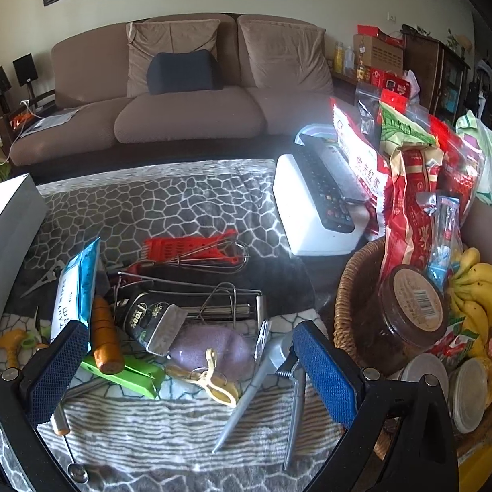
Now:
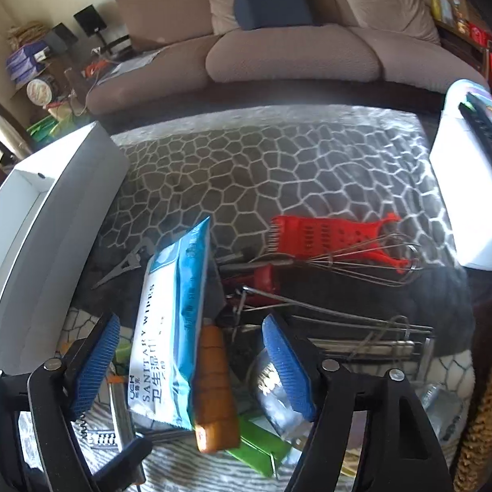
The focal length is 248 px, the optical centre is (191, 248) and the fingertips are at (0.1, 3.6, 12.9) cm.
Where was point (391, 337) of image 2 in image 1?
[228, 301]
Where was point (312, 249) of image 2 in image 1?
[169, 256]
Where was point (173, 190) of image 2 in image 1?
[78, 228]
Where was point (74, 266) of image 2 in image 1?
[6, 282]
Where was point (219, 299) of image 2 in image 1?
[107, 287]
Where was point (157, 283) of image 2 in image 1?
[67, 277]
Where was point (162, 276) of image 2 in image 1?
[70, 273]
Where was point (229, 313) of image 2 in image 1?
[112, 292]
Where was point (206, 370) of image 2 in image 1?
[97, 319]
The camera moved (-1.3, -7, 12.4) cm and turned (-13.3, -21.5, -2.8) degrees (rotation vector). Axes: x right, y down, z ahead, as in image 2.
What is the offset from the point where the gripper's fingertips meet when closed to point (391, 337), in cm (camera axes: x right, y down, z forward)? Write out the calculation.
Same point in image 1: (228, 301)
Lens distortion: too large to triangulate
Depth ≈ 14.3 cm
Right of the camera ≈ 16.5 cm
Down from the camera ≈ 7.3 cm
From the fingertips = (right, down, depth) - fingertips = (16.5, 7.3, 14.3) - (0.1, 3.6, 12.9) = (16.4, 3.7, 1.4) cm
Is that point where the fingertips would close? no
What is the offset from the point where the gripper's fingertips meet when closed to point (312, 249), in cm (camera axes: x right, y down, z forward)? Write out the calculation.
Same point in image 1: (169, 256)
Lens distortion: noticeable, but triangulation still works here
Without the rotation = (169, 256) rotated by (13.3, 21.5, 2.8) degrees = (266, 197)
Disparity in y = 197 - 249 = -52 px
Pixels from centre = 197 - 248 = -51 px
Depth = (focal length · move down - pixels from centre · move ahead) / disparity = (248 · (-7) - (-51) · 12.4) / (-52) = (-1736 - (-632.4)) / (-52) = -1103.6 / (-52) = 21.2 cm
Right of the camera ≈ 11.3 cm
Down from the camera ≈ 0.1 cm
From the fingertips = (right, down, depth) - fingertips = (11.3, 0.1, 21.2) - (0.1, 3.6, 12.9) = (11.2, -3.5, 8.3) cm
Is that point where the fingertips would close? no
